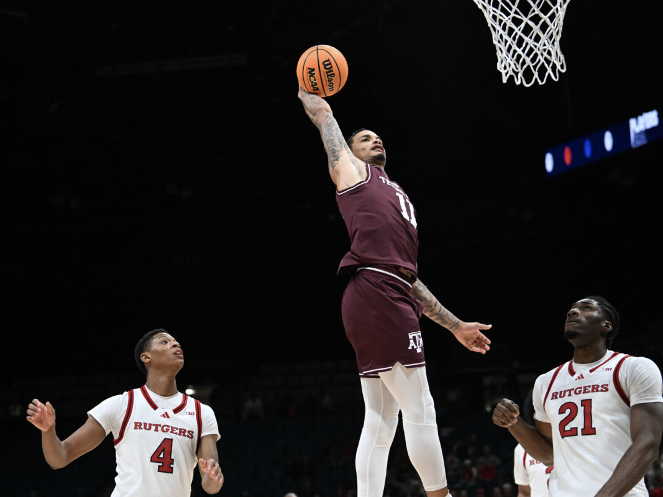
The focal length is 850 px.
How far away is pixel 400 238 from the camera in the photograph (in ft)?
15.4

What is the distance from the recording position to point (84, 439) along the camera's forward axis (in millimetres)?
4711

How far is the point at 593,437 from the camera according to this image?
13.0ft

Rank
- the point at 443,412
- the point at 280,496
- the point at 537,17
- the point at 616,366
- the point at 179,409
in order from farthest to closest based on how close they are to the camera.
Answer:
the point at 443,412 → the point at 280,496 → the point at 537,17 → the point at 179,409 → the point at 616,366

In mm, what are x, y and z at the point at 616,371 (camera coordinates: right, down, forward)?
(1363, 588, 4079)

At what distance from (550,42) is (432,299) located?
2438 mm

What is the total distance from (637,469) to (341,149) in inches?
87.0

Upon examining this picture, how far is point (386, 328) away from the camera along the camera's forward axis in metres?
4.42

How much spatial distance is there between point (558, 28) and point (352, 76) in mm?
10120

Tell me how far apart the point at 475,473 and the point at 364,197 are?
37.8 feet

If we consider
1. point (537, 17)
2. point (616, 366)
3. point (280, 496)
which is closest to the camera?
point (616, 366)

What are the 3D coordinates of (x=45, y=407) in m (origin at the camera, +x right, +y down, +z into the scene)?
(-1.47, 0.82, 4.40)

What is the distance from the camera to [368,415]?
446cm

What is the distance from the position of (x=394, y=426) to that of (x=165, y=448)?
1.27 meters

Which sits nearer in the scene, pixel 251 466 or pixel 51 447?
pixel 51 447

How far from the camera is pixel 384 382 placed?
4411mm

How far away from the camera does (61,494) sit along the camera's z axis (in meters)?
16.5

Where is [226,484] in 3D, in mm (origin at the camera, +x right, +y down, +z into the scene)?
(-2053, 4612, 16743)

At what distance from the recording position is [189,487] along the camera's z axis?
4.88 meters

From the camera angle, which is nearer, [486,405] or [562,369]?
[562,369]

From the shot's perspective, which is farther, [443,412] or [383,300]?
[443,412]

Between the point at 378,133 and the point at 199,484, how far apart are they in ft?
26.1

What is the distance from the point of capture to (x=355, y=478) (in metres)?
17.0
